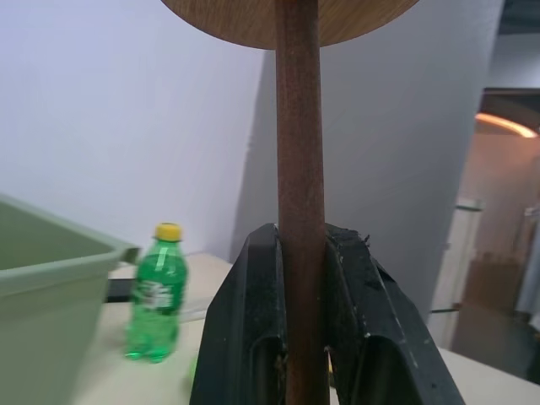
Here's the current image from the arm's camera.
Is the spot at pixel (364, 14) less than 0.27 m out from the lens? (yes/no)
yes
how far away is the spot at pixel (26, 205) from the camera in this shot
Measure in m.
0.354 m
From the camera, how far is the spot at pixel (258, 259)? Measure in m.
0.073 m
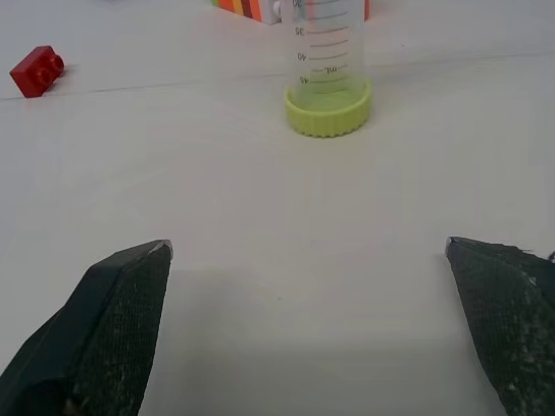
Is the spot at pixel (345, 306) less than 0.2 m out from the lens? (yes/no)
yes
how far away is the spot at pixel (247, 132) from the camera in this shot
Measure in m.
0.182 m
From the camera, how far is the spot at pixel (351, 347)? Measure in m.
0.099 m
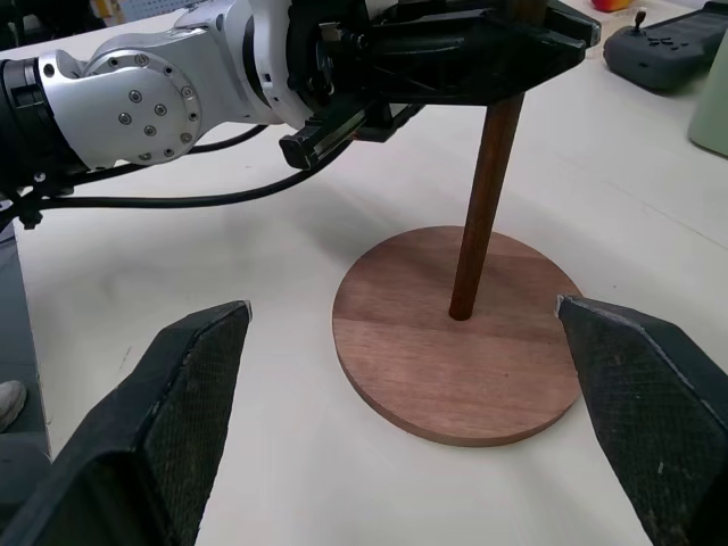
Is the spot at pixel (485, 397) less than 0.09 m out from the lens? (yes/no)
no
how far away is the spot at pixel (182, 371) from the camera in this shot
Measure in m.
0.067 m
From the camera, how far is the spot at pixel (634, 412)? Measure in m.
0.074 m
